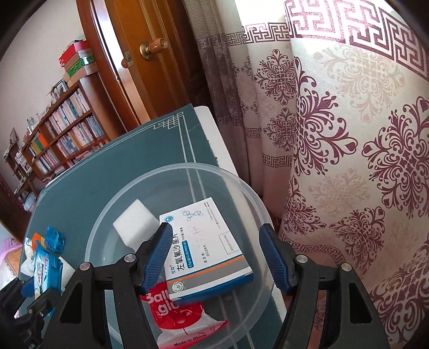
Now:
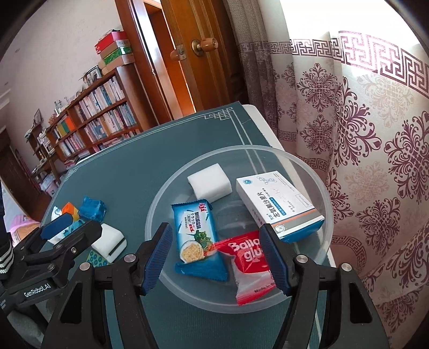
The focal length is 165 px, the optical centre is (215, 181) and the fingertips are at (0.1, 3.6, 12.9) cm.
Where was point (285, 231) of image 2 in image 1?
[184, 290]
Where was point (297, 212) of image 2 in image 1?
[211, 263]
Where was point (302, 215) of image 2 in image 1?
[217, 267]
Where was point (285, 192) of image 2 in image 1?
[206, 230]
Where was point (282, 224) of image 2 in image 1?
[182, 281]
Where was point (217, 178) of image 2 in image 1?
[140, 218]
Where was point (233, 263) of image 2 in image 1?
[152, 315]
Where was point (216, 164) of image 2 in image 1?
[137, 201]
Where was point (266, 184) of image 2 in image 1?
[188, 221]
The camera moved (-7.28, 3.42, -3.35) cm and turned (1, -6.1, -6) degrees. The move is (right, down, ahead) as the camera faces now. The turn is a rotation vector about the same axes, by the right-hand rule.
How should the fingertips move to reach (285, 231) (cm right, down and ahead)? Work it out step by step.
In image 1: (184, 290)
Lens distortion: too large to triangulate
Depth by eye ≈ 13.2 cm
Right of the camera ≈ 6.3 cm
Down from the camera ≈ 4.4 cm
Offset = (right, down, depth) - fingertips = (6.3, 4.4, 13.2) - (0.1, 3.6, 12.9) = (6.2, 0.8, 0.3) cm
Between the fingers? no
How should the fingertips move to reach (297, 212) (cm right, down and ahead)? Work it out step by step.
In image 1: (211, 263)
Lens distortion: too large to triangulate
Depth by eye ≈ 14.9 cm
Right of the camera ≈ 8.3 cm
Down from the camera ≈ 3.1 cm
Offset = (right, down, depth) - fingertips = (8.3, 3.1, 14.9) - (0.1, 3.6, 12.9) = (8.2, -0.5, 2.0) cm
Between the fingers? no
